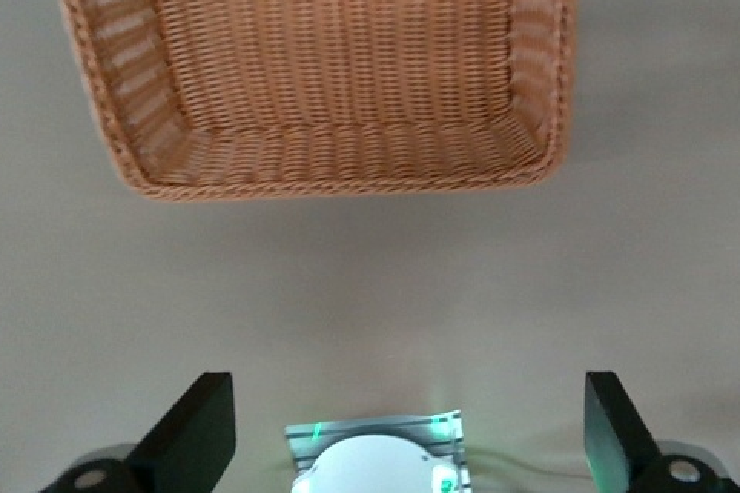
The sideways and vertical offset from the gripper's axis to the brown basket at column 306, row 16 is 0.10 meters left and 0.15 meters up.
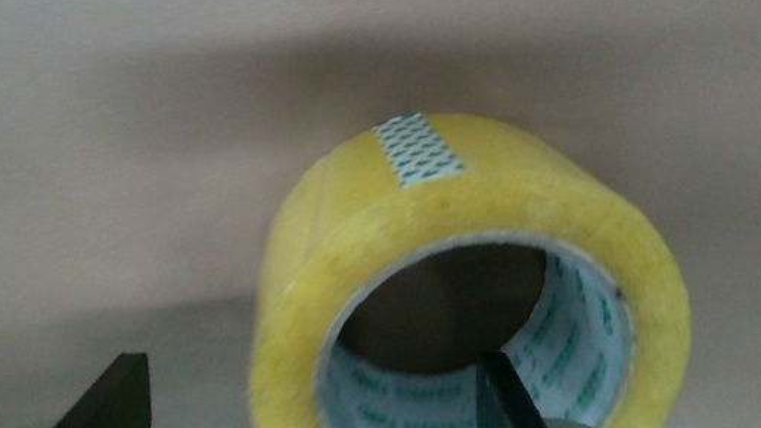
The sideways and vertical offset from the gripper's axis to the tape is 0.03 meters right and 0.05 meters up.
